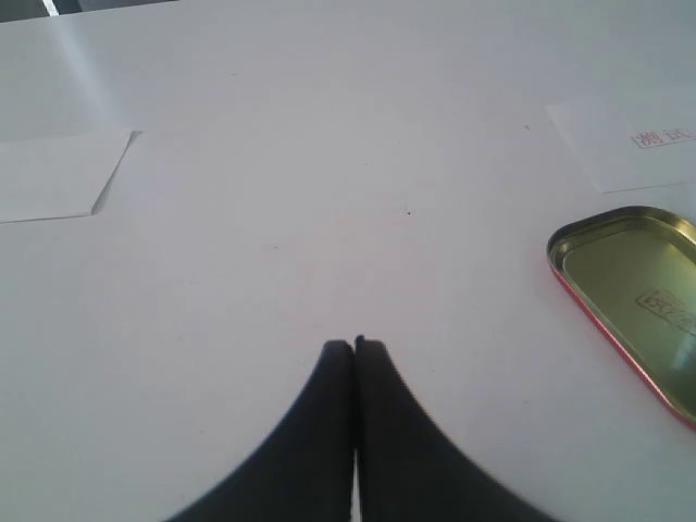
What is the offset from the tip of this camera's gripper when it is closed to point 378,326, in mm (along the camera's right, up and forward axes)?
(15, -15, 160)

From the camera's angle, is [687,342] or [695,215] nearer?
[687,342]

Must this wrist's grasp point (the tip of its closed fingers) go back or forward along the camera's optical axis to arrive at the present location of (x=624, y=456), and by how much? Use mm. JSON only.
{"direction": "forward", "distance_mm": 100}

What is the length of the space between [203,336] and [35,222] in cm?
18.1

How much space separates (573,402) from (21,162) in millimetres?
440

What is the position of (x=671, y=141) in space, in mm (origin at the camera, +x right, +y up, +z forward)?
(218, 64, 362)

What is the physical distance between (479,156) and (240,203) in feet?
0.559

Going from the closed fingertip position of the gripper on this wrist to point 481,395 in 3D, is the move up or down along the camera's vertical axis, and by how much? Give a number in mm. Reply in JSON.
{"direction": "down", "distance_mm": 40}

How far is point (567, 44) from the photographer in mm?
492

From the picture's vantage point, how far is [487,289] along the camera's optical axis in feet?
0.950

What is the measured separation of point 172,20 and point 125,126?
266mm

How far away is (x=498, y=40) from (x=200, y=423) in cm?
43.8

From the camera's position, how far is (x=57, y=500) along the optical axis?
0.231 m

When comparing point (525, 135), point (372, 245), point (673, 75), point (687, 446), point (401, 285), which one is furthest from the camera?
point (673, 75)

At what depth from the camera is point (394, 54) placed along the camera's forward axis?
1.711ft

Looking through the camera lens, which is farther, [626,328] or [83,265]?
[83,265]

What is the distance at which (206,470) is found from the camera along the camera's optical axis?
0.234 metres

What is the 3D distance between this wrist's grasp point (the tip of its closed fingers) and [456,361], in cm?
15.2

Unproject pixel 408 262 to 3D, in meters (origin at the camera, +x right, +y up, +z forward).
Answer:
(0.036, -0.015, 0.311)

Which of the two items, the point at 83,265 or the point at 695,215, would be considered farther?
the point at 83,265

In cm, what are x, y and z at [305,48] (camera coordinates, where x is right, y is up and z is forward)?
(-4.3, 19.7, 56.0)

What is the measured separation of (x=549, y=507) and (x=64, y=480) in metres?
0.204

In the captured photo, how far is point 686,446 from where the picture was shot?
8.64 inches

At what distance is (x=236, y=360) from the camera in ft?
0.898

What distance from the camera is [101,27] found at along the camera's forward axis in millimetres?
673

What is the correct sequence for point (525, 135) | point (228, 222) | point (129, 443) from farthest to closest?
point (525, 135)
point (228, 222)
point (129, 443)

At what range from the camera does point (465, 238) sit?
320 mm
